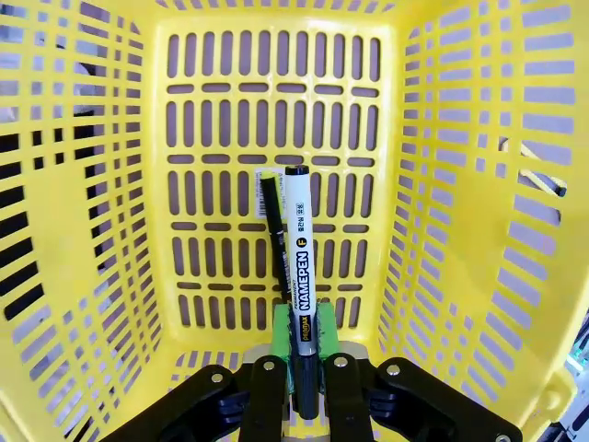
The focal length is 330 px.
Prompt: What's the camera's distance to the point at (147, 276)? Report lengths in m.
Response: About 0.246 m.

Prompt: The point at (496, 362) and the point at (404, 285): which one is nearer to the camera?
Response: The point at (496, 362).

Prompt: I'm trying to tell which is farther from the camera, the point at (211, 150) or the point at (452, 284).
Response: The point at (211, 150).

